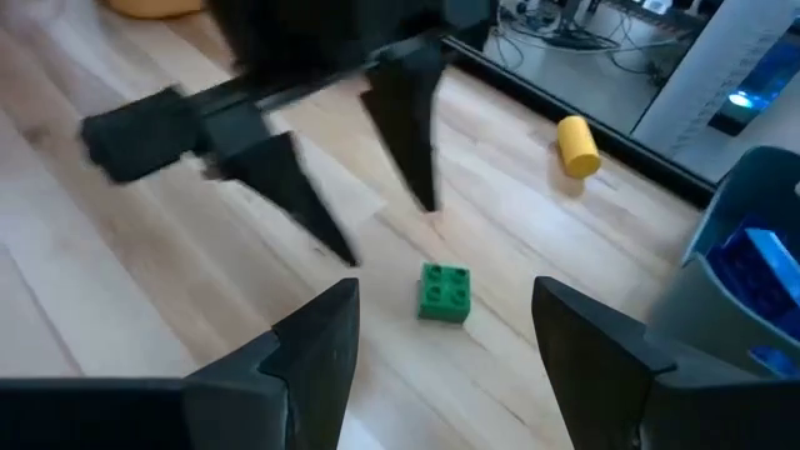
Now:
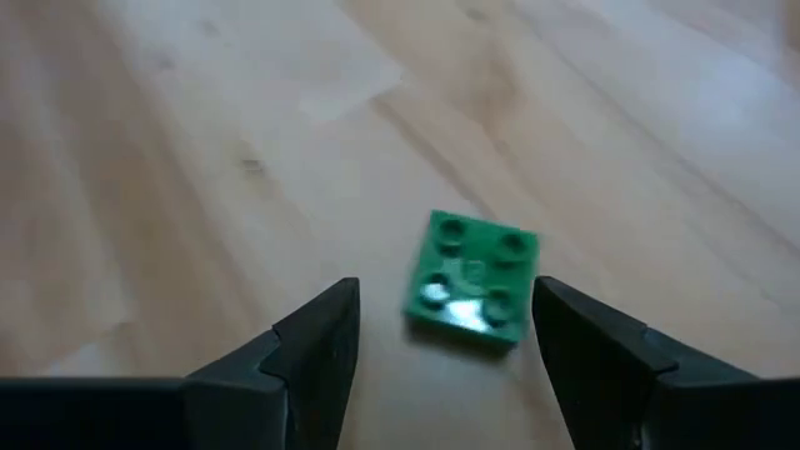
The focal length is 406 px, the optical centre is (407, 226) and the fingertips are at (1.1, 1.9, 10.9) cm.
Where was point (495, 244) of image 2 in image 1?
[453, 273]
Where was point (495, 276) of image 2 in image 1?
[455, 285]
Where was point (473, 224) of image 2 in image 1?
[443, 267]
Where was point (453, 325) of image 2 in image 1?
[445, 308]
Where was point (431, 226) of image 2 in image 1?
[425, 269]
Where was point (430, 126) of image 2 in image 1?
[405, 227]
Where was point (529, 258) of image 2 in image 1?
[467, 277]
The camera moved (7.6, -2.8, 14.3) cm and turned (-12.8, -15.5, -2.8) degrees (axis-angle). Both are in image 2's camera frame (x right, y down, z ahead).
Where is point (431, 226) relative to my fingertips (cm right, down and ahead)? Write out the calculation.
In image 1: (425, 269)
Lens distortion: small
With the camera's turn undone = (425, 269) rotated by (12.8, 15.5, 2.8) degrees = (540, 181)
Shift in x = 540 - 431 = 109 px
Pixels from centre = 540 - 407 = 133 px
Depth = (focal length * move right - pixels from centre * move ahead) / shift = (406 * 7.6 - 133 * 14.3) / 109 = (3085.6 - 1901.9) / 109 = 1183.7 / 109 = 10.9 cm
Right of the camera = (x - centre x) * depth / focal length = (431 - 407) * 10.9 / 406 = 0.6 cm
Down from the camera = (y - centre y) * depth / focal length = (226 - 226) * 10.9 / 406 = 0.0 cm
Offset = (right, down, depth) - fingertips = (0.6, 0.0, 10.9) - (1.1, 1.9, 10.9) = (-0.5, -1.9, 0.0) cm
If I closed now, would that point be between the fingertips? maybe
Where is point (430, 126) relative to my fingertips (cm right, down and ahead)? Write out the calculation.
In image 1: (405, 227)
Lens distortion: small
With the camera's turn undone = (405, 227) rotated by (12.8, 15.5, 2.8) degrees = (522, 135)
Shift in x = 522 - 430 = 92 px
Pixels from centre = 522 - 407 = 115 px
Depth = (focal length * move right - pixels from centre * move ahead) / shift = (406 * 7.6 - 115 * 14.3) / 92 = (3085.6 - 1644.5) / 92 = 1441.1 / 92 = 15.7 cm
Right of the camera = (x - centre x) * depth / focal length = (430 - 407) * 15.7 / 406 = 0.9 cm
Down from the camera = (y - centre y) * depth / focal length = (126 - 226) * 15.7 / 406 = -3.9 cm
Offset = (right, down, depth) - fingertips = (0.9, -3.9, 15.7) - (1.1, 1.9, 10.9) = (-0.2, -5.8, 4.8) cm
If I closed now, would that point be between the fingertips? no
